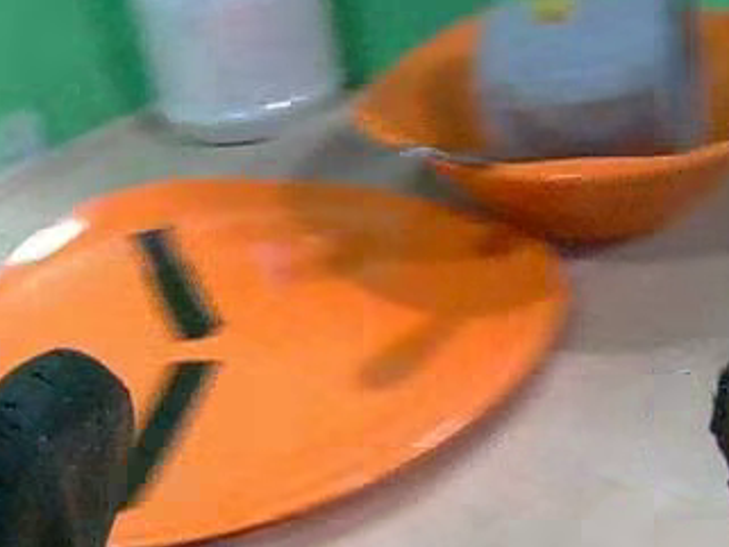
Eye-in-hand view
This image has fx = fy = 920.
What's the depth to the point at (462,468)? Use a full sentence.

In camera coordinates, the point at (462,468) has a depth of 27.5 centimetres.

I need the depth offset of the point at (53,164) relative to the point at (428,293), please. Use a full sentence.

The offset in depth of the point at (53,164) relative to the point at (428,293) is 17.7 centimetres.

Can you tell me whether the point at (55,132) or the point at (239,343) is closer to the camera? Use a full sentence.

Out of the point at (55,132) and the point at (239,343), closest to the camera is the point at (239,343).

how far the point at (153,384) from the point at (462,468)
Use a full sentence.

The distance separating the point at (153,384) and the point at (462,468) is roughly 12.1 centimetres.

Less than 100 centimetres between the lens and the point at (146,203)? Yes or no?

yes

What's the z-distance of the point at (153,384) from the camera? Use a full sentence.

From the lens, the point at (153,384) is about 33.1 centimetres away.

